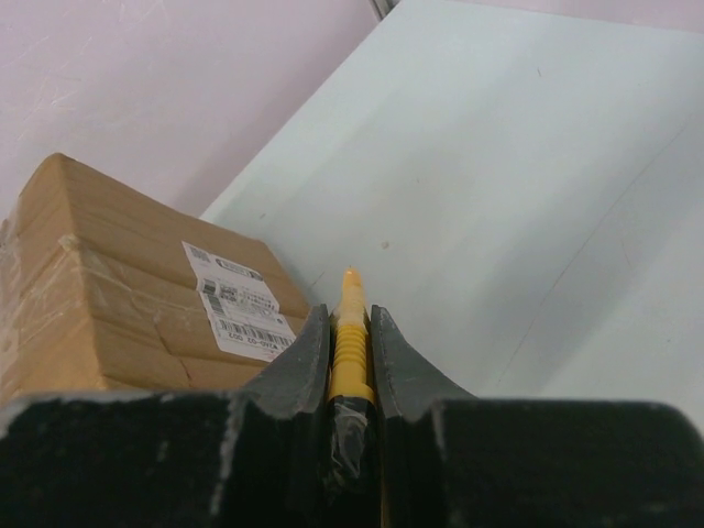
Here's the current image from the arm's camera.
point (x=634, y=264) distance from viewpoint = 12.5 in.
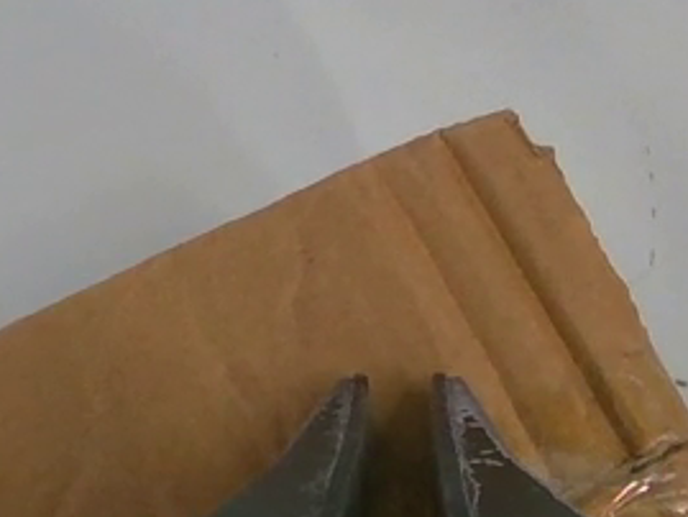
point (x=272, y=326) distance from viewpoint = 6.3 in.
